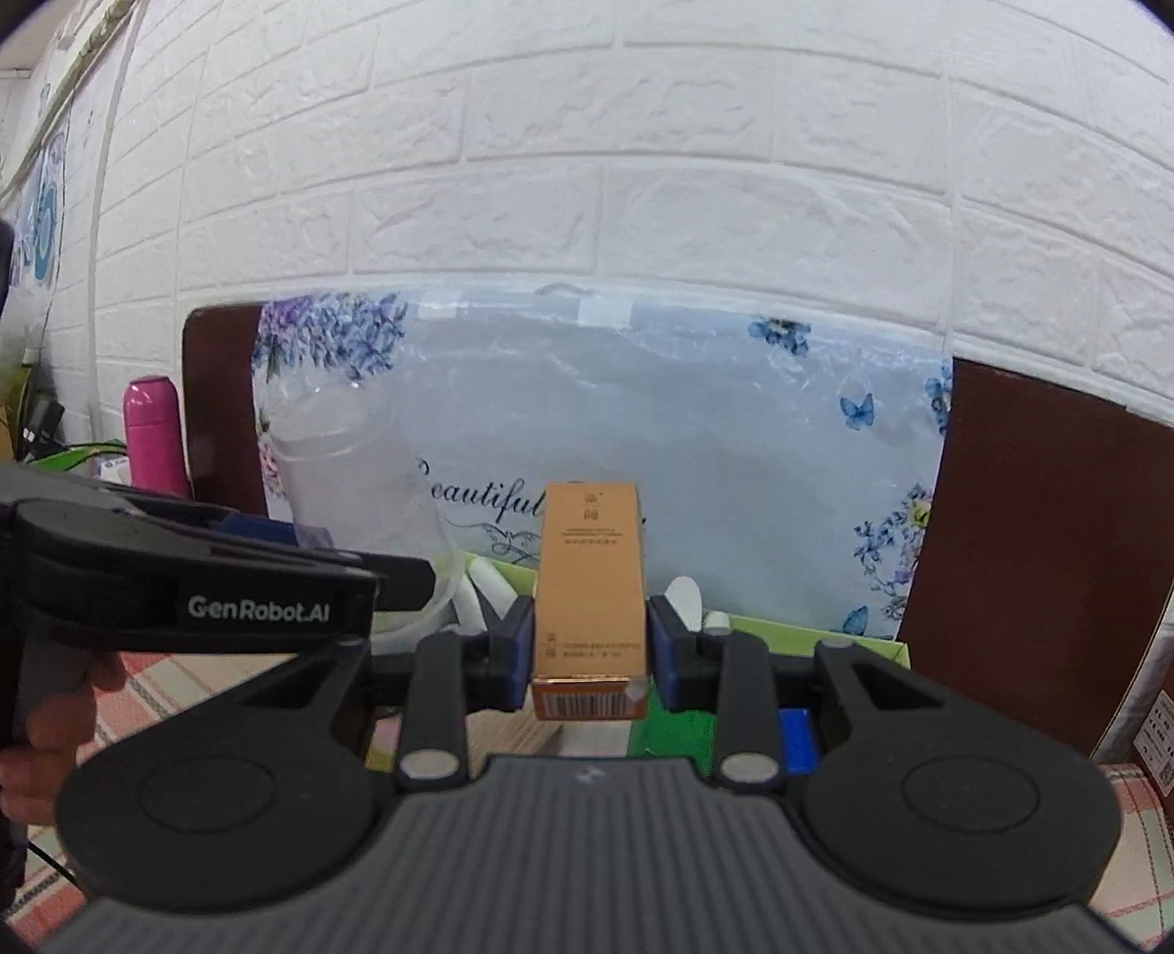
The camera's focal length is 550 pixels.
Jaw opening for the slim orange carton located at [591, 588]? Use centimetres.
Approximately 2.7 centimetres.

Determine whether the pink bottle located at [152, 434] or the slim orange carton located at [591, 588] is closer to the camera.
The slim orange carton.

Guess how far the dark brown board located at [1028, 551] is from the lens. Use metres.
Approximately 0.226 metres.

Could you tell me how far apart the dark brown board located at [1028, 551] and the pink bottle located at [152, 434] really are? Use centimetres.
Approximately 67.6 centimetres.

